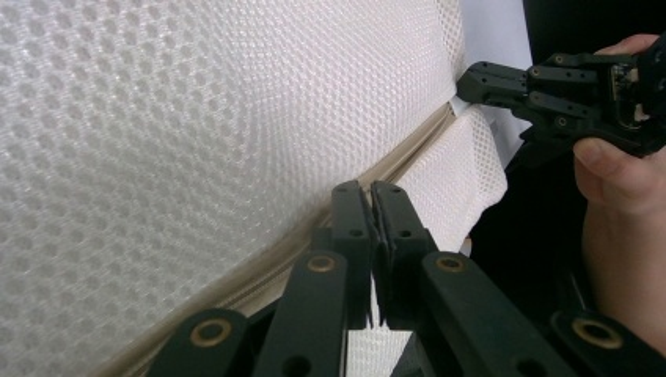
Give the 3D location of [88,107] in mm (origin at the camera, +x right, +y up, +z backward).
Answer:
(-58, 19, -80)

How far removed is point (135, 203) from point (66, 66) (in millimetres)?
35

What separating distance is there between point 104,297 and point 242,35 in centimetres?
8.4

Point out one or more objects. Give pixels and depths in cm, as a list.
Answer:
- beige zipper tape (407, 157): 17.9 cm

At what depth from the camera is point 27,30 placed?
0.072m

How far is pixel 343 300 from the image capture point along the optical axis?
6.1 centimetres

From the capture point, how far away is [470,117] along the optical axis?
230 millimetres

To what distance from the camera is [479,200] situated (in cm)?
23.4

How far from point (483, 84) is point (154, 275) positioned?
210 millimetres

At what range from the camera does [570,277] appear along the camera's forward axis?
0.358m

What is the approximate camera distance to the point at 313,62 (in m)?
0.134

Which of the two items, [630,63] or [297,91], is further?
[630,63]

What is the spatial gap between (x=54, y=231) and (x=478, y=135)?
23.2cm

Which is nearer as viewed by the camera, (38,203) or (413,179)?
(38,203)

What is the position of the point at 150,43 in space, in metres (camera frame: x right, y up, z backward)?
(-0.048, 0.038, -0.089)

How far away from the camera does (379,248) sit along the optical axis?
0.085m

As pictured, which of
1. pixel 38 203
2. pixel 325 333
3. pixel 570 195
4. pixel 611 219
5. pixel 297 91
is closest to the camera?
pixel 325 333

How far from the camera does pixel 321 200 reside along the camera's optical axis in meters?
0.119
